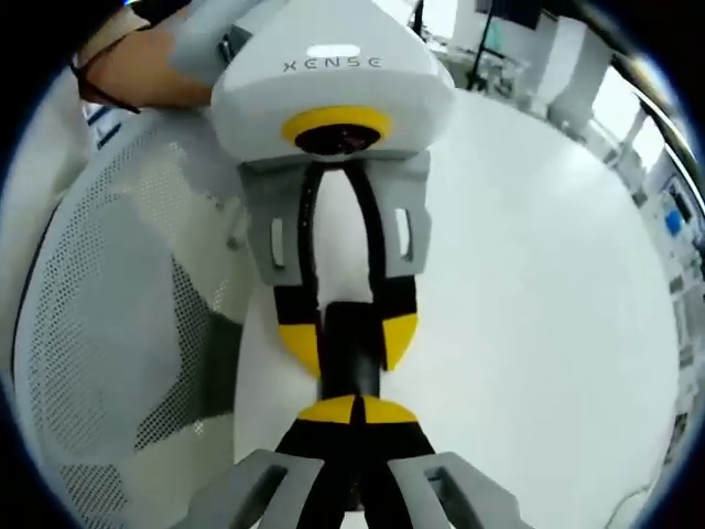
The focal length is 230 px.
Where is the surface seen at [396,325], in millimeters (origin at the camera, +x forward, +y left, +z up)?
(129, -23, -24)

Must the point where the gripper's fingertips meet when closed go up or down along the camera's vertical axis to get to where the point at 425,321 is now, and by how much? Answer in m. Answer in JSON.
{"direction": "up", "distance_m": 0.025}

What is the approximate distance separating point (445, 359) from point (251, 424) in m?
0.154

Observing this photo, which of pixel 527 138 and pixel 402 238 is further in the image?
pixel 527 138

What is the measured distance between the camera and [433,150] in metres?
0.268

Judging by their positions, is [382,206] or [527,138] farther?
[527,138]

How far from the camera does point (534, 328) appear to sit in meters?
0.171

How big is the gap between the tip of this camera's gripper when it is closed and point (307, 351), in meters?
0.042

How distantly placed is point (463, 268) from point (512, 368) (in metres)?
0.102

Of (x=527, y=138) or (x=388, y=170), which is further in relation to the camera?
(x=527, y=138)

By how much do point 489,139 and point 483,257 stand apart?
27.4 cm

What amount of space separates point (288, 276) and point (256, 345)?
0.262ft

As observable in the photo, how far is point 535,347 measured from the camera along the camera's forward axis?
0.163 meters

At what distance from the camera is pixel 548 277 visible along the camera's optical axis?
0.634 ft

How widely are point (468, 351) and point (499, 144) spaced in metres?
0.364

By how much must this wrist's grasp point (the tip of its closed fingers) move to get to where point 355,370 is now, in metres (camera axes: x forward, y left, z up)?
(0.013, 0.011, -0.001)

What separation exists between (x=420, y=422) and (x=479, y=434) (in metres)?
0.055

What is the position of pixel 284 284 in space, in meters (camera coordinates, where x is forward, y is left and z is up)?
(0.117, 0.036, -0.001)

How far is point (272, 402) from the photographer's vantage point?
14.5 cm

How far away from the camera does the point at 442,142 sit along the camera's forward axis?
280 mm

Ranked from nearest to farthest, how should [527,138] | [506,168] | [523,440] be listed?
[523,440] < [506,168] < [527,138]

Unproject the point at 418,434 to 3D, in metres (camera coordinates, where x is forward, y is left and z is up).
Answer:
(0.069, -0.023, -0.055)

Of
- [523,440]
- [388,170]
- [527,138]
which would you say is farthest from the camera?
[527,138]

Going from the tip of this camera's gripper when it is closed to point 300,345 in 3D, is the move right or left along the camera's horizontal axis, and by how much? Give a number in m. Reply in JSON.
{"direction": "left", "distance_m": 0.043}

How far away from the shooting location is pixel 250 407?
14.2 centimetres

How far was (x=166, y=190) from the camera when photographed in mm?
574

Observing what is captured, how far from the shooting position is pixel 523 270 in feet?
0.641
